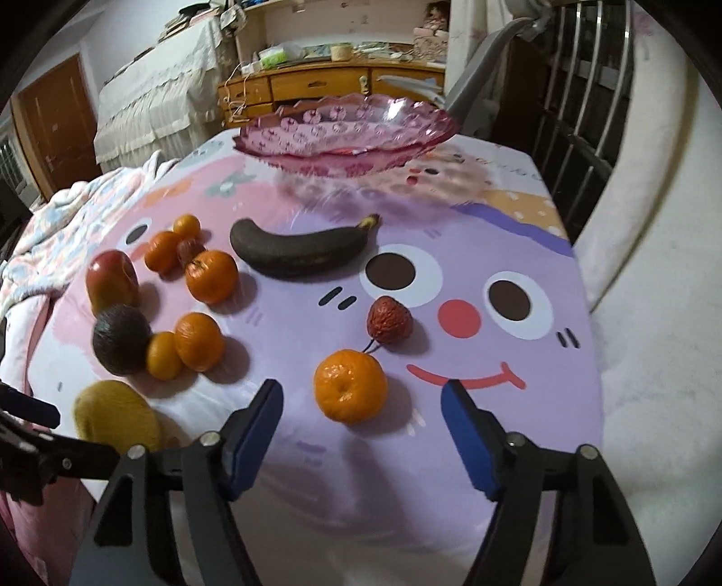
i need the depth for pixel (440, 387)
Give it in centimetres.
Roughly 16.5 centimetres.
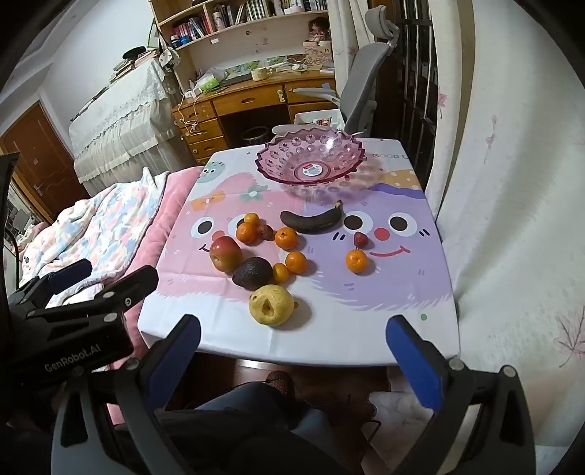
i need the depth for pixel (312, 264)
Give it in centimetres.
Roughly 42.5 centimetres.
